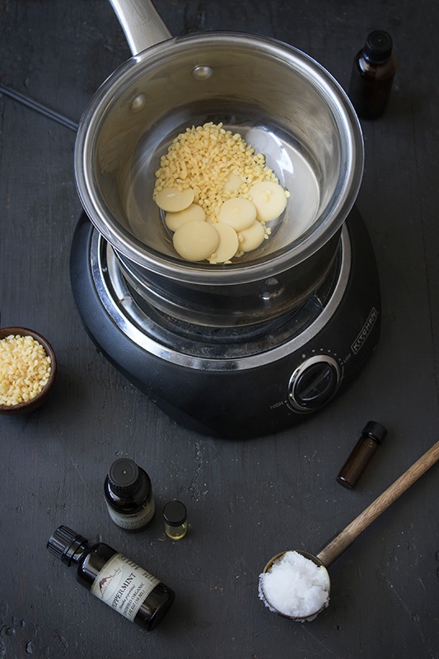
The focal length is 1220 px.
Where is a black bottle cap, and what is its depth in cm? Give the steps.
Position in the image: (66, 544)
Endpoints: (47, 542), (86, 546)
Size in the image = √((86 - 47)² + (546 - 542)²) = 39 px
Actual size ≈ 2.2 cm
Distance = focal length × actual size / size in the image = 1220 × 2.2 / 39 = 68.8 cm
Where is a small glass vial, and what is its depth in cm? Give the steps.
Position in the image: (113, 578)
Endpoints: (52, 535), (164, 614)
Size in the image = √((164 - 52)² + (614 - 535)²) = 137 px
Actual size ≈ 7.8 cm
Distance = focal length × actual size / size in the image = 1220 × 7.8 / 137 = 69.5 cm
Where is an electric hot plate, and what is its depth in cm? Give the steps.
Position in the image: (234, 355)
Endpoints: (88, 333), (372, 350)
Size in the image = √((372 - 88)² + (350 - 333)²) = 285 px
Actual size ≈ 16.9 cm
Distance = focal length × actual size / size in the image = 1220 × 16.9 / 285 = 72.3 cm
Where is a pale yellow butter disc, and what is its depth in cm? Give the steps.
Position in the image: (196, 240)
Endpoints: (174, 244), (218, 237)
Size in the image = √((218 - 174)² + (244 - 237)²) = 45 px
Actual size ≈ 2.6 cm
Distance = focal length × actual size / size in the image = 1220 × 2.6 / 45 = 70.5 cm
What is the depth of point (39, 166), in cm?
81.9
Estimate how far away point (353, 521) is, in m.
0.717
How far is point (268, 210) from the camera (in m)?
0.727
